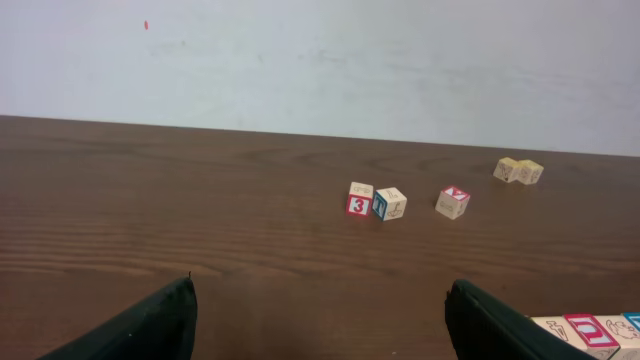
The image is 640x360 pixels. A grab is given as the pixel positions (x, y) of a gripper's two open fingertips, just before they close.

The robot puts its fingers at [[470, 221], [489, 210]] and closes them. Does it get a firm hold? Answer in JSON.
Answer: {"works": false, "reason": "misses"}

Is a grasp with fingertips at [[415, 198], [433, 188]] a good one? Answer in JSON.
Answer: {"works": false, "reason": "misses"}

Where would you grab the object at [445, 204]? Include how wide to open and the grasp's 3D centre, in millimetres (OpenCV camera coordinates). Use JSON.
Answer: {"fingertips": [[432, 195], [474, 221]], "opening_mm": 68, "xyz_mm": [177, 37, 442]}

